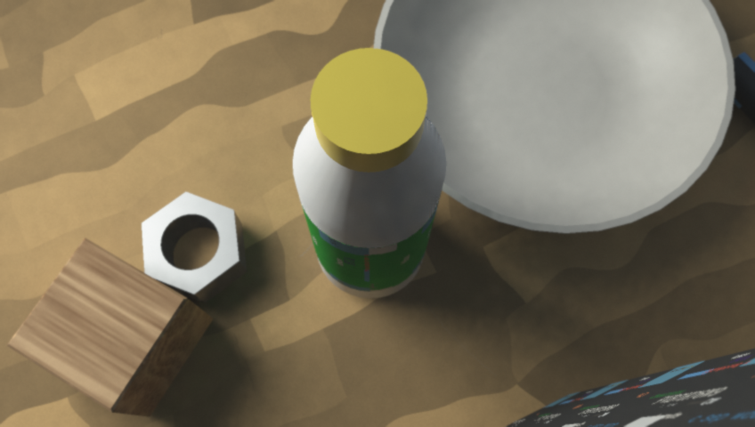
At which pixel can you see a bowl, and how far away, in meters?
[568, 102], 0.338 meters

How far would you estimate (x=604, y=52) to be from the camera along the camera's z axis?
0.346m

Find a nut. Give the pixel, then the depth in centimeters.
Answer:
(185, 221), 31.0 centimeters

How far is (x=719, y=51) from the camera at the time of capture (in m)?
0.313

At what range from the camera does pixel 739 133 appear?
0.338m

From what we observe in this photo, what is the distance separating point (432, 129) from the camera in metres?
0.219

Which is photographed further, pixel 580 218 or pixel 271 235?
pixel 271 235

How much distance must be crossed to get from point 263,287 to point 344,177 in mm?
128

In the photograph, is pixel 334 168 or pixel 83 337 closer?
pixel 334 168

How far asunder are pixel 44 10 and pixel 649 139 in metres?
0.295

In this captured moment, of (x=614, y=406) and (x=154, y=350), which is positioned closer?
(x=614, y=406)

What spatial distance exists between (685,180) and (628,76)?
70mm

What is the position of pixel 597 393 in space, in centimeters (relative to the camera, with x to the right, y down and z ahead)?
(7.1, 5.8, 23.4)

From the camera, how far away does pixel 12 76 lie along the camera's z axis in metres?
0.345

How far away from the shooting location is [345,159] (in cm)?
18.8

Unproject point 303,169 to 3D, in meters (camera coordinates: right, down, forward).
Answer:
(-0.022, -0.013, 0.217)

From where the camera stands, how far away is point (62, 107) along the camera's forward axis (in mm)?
340

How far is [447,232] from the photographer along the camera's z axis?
323 mm
